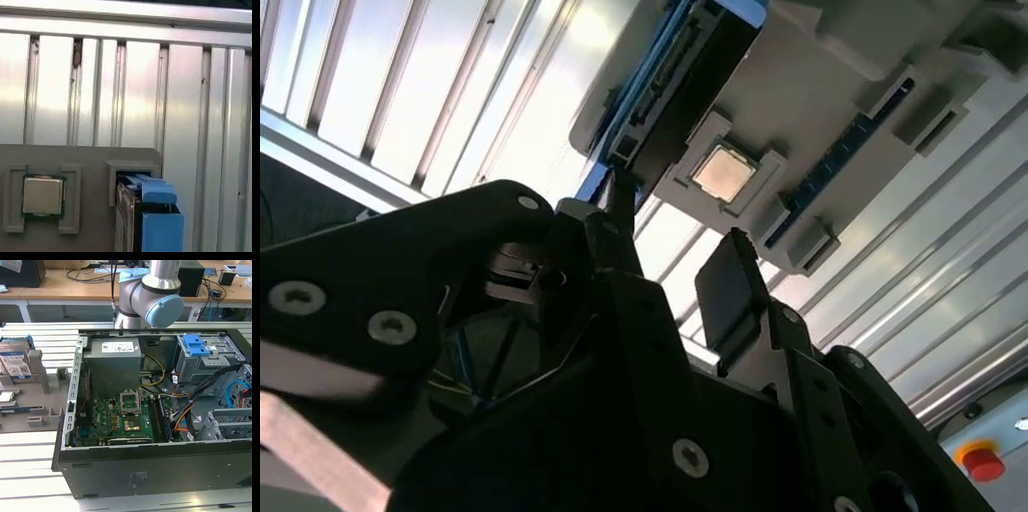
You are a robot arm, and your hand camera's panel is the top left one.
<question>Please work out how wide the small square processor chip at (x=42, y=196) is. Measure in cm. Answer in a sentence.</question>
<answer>Width-wise, the small square processor chip at (x=42, y=196) comes in at 3cm.</answer>
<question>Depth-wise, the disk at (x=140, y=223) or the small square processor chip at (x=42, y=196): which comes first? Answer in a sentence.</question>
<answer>Out of the disk at (x=140, y=223) and the small square processor chip at (x=42, y=196), closest to the camera is the disk.</answer>
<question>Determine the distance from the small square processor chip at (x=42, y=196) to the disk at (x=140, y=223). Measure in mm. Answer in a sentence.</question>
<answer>From the small square processor chip at (x=42, y=196) to the disk at (x=140, y=223) it is 153mm.</answer>
